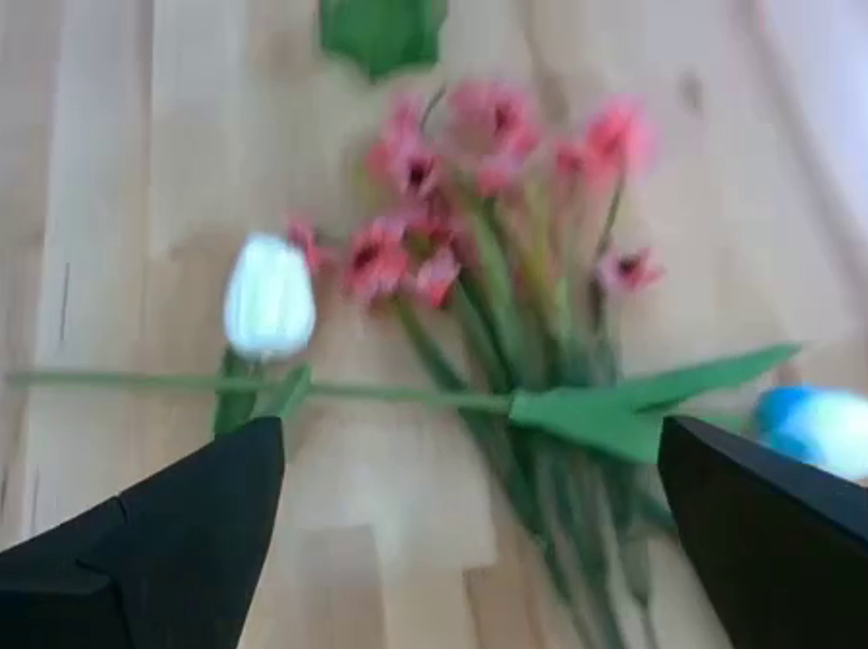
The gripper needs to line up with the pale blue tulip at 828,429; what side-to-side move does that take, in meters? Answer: 0.127 to the right
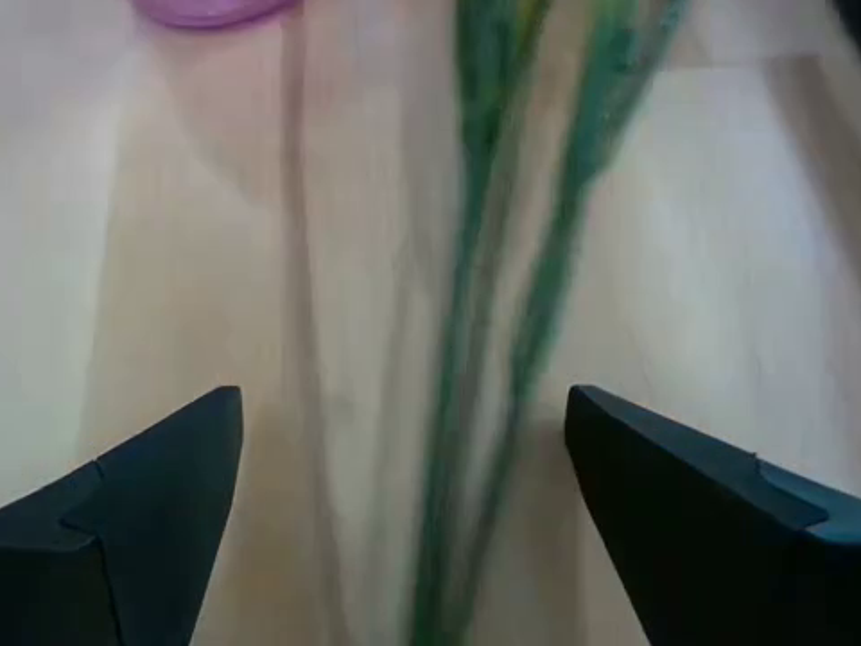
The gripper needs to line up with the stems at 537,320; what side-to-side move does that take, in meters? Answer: 0.025 to the right
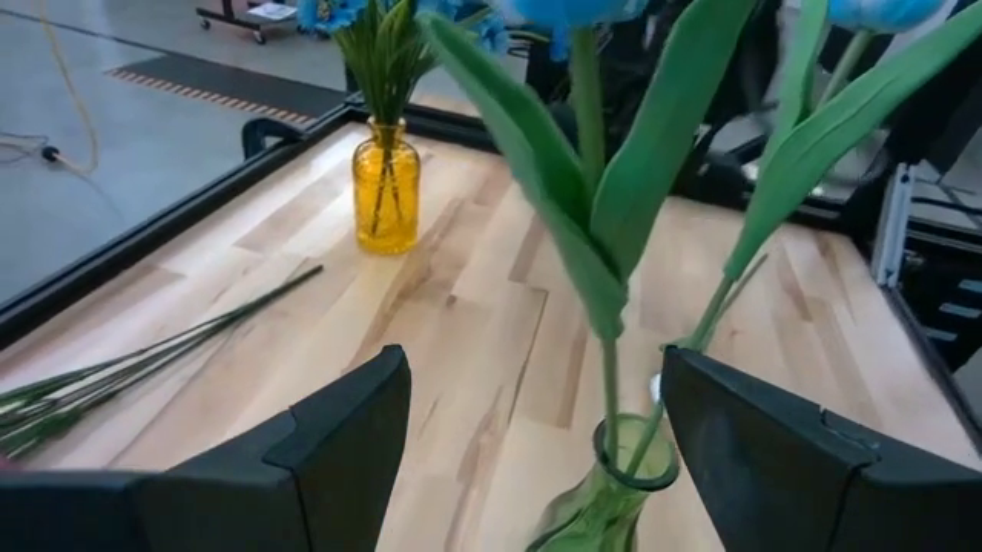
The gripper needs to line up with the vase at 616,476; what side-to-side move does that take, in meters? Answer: 0.038 to the right
